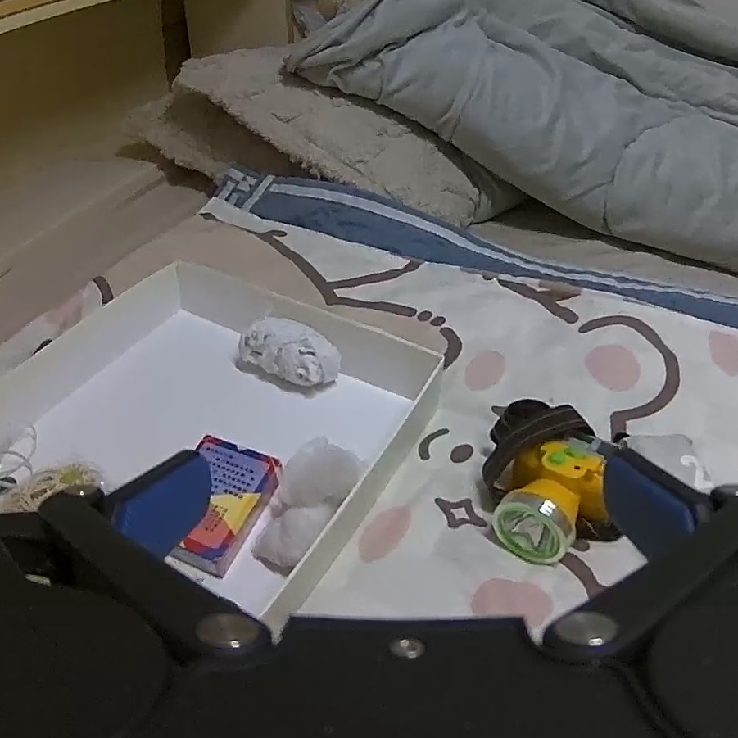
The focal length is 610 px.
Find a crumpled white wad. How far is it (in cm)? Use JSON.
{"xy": [289, 352], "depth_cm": 45.2}
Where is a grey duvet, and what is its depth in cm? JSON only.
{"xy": [686, 129], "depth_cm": 65.4}
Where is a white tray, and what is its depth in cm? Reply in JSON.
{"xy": [428, 391], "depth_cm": 42.2}
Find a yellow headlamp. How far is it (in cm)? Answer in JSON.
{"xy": [551, 486], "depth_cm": 34.6}
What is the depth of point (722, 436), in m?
0.406
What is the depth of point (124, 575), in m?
0.063
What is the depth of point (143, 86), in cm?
100.2
